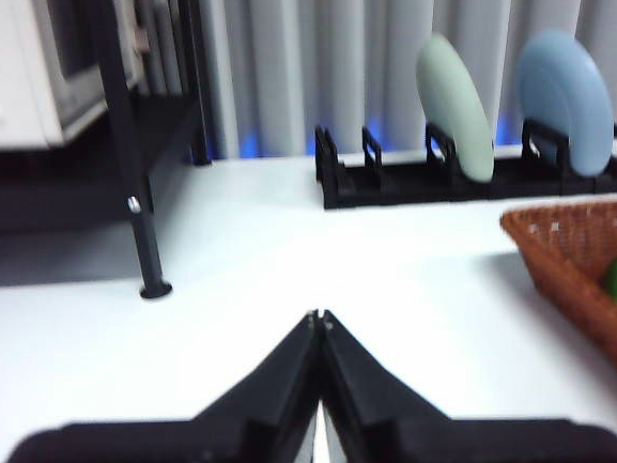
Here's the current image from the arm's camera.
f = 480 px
Q1. Which is closer to where the photo was taken from, the surface at column 508, row 343 or the surface at column 282, row 212?
A1. The surface at column 508, row 343

Q2. Which of the two, the surface at column 290, row 122 or the surface at column 121, row 135, is further from the camera?
A2. The surface at column 290, row 122

Q3. Would you say the surface at column 156, row 402 sits under 20 cm away from the camera? (yes/no)
A3. No

